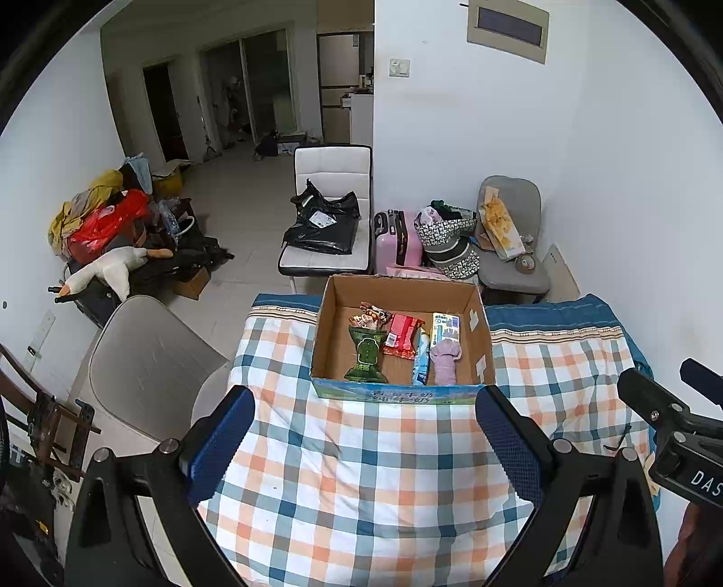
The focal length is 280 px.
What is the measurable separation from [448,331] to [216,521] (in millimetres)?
631

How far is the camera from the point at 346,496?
0.410 m

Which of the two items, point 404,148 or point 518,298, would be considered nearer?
point 404,148

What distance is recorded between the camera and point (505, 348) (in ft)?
2.009

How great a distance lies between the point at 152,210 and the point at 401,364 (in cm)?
212.8

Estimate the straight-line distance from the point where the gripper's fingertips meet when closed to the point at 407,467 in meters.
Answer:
0.424

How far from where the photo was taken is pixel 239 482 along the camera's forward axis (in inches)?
16.29

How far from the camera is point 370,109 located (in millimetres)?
2018

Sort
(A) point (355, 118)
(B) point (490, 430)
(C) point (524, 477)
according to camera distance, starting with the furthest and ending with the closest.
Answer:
(A) point (355, 118) → (B) point (490, 430) → (C) point (524, 477)

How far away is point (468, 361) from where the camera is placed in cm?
59.4

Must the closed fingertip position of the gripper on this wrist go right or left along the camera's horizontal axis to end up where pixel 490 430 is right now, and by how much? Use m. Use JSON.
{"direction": "right", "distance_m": 0.052}

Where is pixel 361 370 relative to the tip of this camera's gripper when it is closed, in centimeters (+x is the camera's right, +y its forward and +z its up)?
(-0.3, 41.2, -9.2)

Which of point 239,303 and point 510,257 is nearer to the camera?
point 510,257

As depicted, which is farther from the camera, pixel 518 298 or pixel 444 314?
pixel 518 298

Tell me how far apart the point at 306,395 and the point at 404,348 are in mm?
232

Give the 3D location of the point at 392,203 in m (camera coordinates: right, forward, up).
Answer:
(0.164, 1.445, 0.561)

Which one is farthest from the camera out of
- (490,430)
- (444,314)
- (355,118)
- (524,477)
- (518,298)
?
(355,118)

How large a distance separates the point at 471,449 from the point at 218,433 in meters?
0.530

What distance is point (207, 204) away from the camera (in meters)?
2.560

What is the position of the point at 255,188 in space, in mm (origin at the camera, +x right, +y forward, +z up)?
(-1199, 2729, 1305)

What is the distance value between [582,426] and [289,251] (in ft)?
4.429

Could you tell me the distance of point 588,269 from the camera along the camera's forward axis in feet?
2.959

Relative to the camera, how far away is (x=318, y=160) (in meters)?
1.263

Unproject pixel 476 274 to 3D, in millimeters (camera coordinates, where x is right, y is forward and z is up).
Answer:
(559, 1284, 155)

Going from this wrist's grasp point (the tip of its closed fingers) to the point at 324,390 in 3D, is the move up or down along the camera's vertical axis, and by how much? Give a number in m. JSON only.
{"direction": "down", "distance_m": 0.124}

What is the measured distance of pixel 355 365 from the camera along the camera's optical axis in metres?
0.579

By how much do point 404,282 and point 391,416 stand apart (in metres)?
0.293
